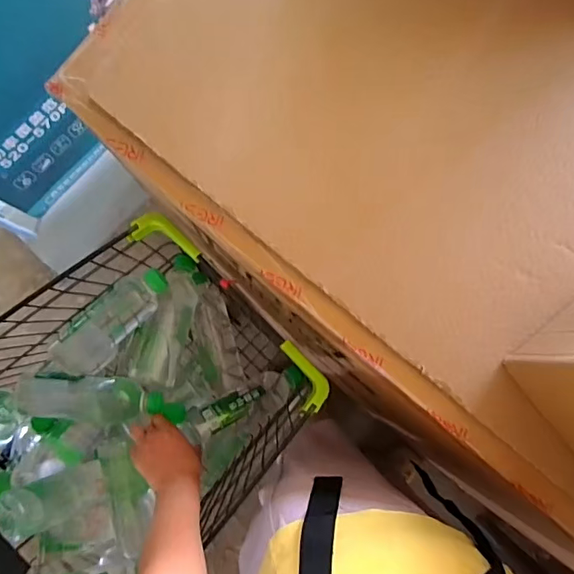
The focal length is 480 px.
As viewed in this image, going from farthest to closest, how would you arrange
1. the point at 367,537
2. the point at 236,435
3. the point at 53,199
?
the point at 53,199, the point at 236,435, the point at 367,537

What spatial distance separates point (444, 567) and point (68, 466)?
54.9 cm

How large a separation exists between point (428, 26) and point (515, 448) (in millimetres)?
451

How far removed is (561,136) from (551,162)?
0.03 m

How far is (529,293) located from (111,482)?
571 mm

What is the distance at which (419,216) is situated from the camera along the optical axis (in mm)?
532

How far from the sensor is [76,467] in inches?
28.07

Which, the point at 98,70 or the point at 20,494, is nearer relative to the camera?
the point at 98,70

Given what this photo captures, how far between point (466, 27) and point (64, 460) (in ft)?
2.52

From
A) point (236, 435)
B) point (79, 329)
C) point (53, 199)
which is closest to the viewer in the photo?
point (79, 329)

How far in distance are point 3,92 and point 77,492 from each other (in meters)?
0.71

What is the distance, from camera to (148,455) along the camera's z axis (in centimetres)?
58.9

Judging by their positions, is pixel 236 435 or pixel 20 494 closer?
pixel 20 494

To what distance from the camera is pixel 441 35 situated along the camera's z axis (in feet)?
1.77

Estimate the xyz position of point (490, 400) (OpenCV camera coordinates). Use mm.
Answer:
(205, 117, 488)

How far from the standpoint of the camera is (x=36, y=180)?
1078 millimetres

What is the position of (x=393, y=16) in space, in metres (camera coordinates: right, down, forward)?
(0.112, -0.285, 0.534)

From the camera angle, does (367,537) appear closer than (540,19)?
Yes

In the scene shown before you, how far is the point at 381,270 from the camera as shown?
1.700ft

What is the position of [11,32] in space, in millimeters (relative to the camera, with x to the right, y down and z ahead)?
(-452, -412, 795)

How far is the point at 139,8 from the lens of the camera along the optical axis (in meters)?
0.51

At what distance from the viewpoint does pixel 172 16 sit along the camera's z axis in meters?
0.49

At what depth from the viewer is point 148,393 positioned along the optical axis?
66.8 centimetres
